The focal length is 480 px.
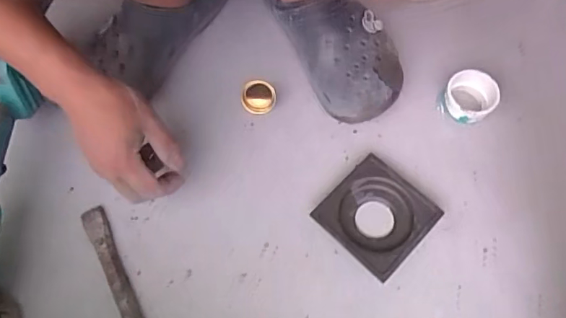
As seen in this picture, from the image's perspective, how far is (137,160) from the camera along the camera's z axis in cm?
44.2

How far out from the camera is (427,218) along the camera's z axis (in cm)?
49.6

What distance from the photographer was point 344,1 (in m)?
0.550

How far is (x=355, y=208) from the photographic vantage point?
1.712 feet

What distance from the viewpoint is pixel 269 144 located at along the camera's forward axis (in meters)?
0.568

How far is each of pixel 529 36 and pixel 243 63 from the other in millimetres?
359

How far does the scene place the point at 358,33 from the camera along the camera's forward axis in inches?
22.01

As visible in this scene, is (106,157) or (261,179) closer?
(106,157)

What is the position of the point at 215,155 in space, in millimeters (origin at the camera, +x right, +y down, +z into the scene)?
(-79, -5, 560)

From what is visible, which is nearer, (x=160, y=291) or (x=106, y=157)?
(x=106, y=157)

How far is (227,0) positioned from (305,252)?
1.182 feet

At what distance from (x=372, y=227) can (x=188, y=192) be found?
20.7 centimetres

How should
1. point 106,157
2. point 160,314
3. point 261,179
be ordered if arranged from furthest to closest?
point 261,179 > point 160,314 > point 106,157

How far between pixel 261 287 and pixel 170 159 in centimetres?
16.0

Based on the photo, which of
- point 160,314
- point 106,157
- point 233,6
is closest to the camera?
point 106,157

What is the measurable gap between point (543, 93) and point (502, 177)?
4.86 inches

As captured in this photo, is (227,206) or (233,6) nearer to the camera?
(227,206)

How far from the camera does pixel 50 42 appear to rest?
415 mm

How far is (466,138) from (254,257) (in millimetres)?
277

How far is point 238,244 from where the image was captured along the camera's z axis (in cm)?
51.4

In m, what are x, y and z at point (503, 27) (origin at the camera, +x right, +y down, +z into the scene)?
(0.285, -0.171, 0.611)

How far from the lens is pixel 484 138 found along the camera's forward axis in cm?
55.4

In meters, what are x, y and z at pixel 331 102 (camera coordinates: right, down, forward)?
(0.057, -0.066, 0.553)
